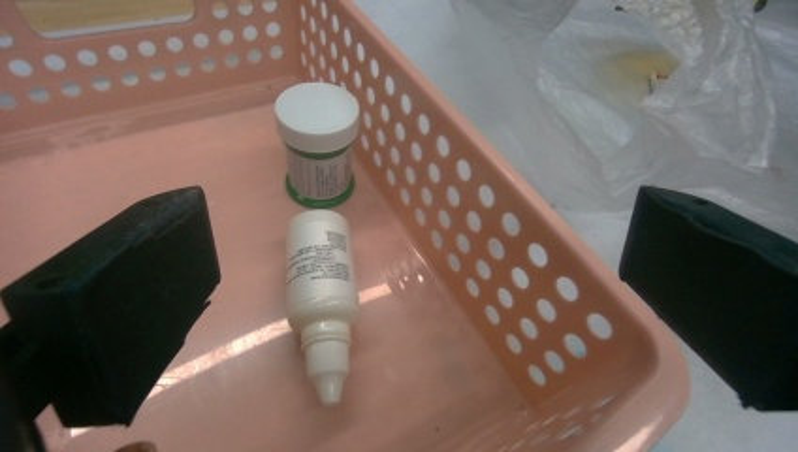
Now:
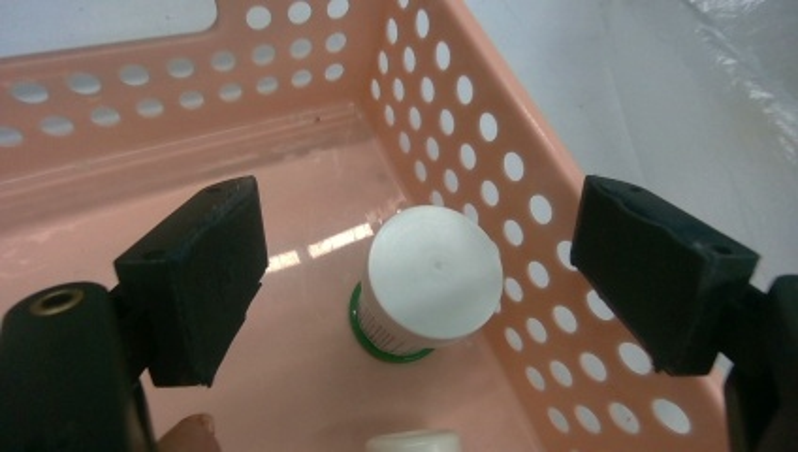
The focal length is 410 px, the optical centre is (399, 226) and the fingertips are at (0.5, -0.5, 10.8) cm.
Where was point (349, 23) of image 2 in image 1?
[279, 15]
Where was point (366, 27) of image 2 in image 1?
[290, 18]
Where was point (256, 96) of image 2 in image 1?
[226, 68]
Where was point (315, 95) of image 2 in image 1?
[265, 69]
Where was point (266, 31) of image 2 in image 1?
[226, 19]
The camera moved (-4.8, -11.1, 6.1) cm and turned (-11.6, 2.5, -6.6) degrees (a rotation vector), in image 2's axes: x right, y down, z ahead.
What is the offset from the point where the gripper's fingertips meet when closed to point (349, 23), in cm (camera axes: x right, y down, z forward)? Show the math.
Same point in image 1: (279, 15)
Lens distortion: small
With the camera's turn undone = (279, 15) rotated by (11.6, -2.5, 6.6) degrees = (275, -125)
Disparity in y = -125 - 23 = -148 px
Pixels from centre = -125 - 226 = -351 px
Depth = (focal length × move down - pixels from centre × move ahead) / disparity = (410 × (-11.1) - (-351) × 6.1) / (-148) = (-4551 - (-2141.1)) / (-148) = -2409.9 / (-148) = 16.3 cm
Right of the camera = (x - centre x) × depth / focal length = (349 - 399) × 16.3 / 410 = -2.0 cm
Down from the camera = (y - centre y) × depth / focal length = (23 - 226) × 16.3 / 410 = -8.1 cm
From the fingertips = (right, down, depth) - fingertips = (-2.0, -8.1, 16.3) - (0.5, -0.5, 10.8) = (-2.5, -7.6, 5.5) cm
Between the fingers? no
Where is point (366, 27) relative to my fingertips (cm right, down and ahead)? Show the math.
Same point in image 1: (290, 18)
Lens distortion: small
With the camera's turn undone = (290, 18) rotated by (11.6, -2.5, 6.6) degrees = (287, -119)
Disparity in y = -119 - 27 = -146 px
Pixels from centre = -119 - 226 = -345 px
Depth = (focal length × move down - pixels from centre × move ahead) / disparity = (410 × (-11.1) - (-345) × 6.1) / (-146) = (-4551 - (-2104.5)) / (-146) = -2446.5 / (-146) = 16.8 cm
Right of the camera = (x - centre x) × depth / focal length = (366 - 399) × 16.8 / 410 = -1.4 cm
Down from the camera = (y - centre y) × depth / focal length = (27 - 226) × 16.8 / 410 = -8.2 cm
From the fingertips = (right, down, depth) - fingertips = (-1.4, -8.2, 16.8) - (0.5, -0.5, 10.8) = (-1.9, -7.7, 6.0) cm
Between the fingers? no
